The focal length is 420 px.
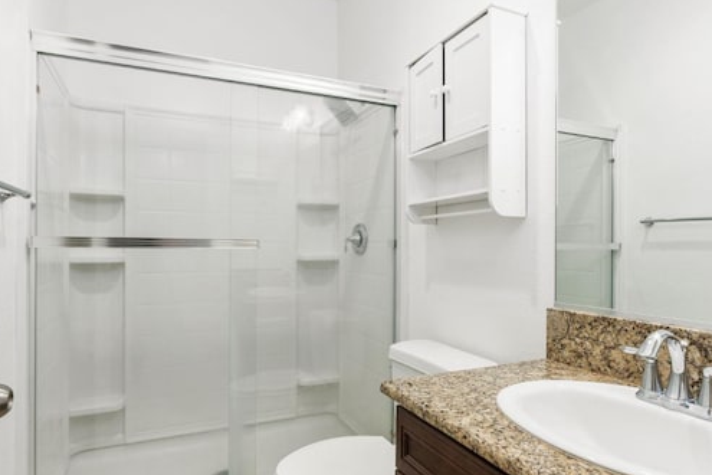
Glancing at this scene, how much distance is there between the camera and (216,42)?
2504mm

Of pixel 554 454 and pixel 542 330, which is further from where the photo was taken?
pixel 542 330

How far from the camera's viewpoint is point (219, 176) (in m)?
1.78

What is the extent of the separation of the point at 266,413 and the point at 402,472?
3.52 ft

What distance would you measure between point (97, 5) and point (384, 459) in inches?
103

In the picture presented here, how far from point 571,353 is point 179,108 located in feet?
5.54

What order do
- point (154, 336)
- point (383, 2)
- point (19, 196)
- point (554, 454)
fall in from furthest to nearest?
point (383, 2)
point (154, 336)
point (19, 196)
point (554, 454)

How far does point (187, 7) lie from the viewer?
95.6 inches

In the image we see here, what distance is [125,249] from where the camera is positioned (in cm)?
163

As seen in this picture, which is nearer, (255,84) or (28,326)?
(28,326)

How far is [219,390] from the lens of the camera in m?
1.81

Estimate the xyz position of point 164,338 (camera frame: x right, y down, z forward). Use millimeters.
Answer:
(-840, 445, 1767)

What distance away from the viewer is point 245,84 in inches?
70.8

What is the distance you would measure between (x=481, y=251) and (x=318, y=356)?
3.09 ft

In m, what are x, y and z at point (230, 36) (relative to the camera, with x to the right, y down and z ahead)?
(-0.76, -1.21, 2.54)

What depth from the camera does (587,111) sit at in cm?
120

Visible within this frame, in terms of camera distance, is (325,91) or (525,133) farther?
(325,91)

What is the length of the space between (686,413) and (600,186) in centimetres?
60

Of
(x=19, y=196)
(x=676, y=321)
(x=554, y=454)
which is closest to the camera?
(x=554, y=454)

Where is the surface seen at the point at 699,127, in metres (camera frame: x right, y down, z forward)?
(0.75, -0.24, 0.97)

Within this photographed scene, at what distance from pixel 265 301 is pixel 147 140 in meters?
0.84

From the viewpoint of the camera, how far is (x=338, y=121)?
6.73ft

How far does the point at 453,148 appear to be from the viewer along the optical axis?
1.55 m
